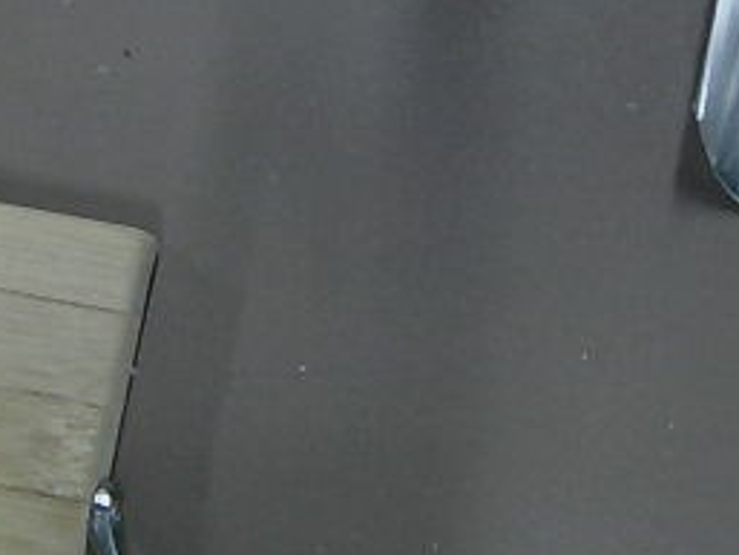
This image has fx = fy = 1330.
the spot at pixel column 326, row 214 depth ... 0.339 m
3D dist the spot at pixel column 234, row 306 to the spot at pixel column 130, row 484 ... 0.050 m
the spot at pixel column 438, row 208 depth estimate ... 0.337 m
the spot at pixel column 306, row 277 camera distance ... 0.339 m
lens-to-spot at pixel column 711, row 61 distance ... 0.309 m
